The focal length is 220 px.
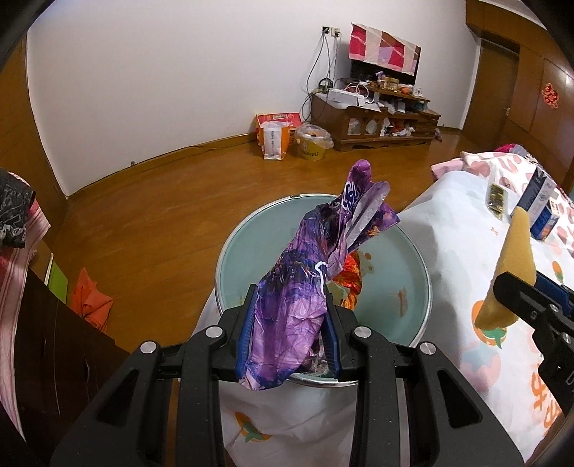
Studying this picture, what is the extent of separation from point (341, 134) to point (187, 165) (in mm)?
1213

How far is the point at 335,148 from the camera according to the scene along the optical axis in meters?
1.697

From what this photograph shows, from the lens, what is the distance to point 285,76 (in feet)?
4.845

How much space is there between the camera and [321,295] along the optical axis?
0.093m

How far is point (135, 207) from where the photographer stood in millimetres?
1190

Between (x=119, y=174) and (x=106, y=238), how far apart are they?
0.715 metres

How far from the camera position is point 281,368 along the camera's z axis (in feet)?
0.222

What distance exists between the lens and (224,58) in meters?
1.191

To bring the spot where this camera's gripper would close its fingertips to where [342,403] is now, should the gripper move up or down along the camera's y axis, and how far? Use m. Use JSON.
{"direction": "down", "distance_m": 0.218}

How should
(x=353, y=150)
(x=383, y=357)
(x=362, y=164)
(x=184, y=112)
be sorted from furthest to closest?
(x=353, y=150)
(x=184, y=112)
(x=362, y=164)
(x=383, y=357)

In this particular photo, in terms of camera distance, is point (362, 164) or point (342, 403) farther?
point (342, 403)

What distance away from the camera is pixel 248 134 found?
1.721 m

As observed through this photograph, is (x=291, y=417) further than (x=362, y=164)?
Yes

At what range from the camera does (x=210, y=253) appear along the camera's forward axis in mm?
985

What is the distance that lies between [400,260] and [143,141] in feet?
6.139

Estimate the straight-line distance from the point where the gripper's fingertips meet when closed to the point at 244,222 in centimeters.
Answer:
13.2

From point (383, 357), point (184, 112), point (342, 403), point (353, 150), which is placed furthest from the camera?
point (353, 150)

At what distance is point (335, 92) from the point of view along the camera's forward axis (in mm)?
1404

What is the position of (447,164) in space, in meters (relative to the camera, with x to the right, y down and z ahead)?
(0.788, -0.352, 0.837)

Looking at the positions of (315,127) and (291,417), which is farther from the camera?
(315,127)

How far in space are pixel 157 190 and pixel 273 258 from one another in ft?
4.464

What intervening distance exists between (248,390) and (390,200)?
4.375ft

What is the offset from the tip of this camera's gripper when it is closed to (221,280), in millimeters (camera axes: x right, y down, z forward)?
(-59, 5, 62)

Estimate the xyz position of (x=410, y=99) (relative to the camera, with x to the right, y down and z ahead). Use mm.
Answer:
(1222, -1359, 1637)

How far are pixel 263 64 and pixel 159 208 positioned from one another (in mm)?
1322

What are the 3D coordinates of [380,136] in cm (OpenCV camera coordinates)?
(83.9, -89.9, 172.5)

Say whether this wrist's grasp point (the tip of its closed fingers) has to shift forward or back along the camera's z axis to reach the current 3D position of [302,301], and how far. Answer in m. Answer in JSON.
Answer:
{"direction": "back", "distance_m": 0.043}
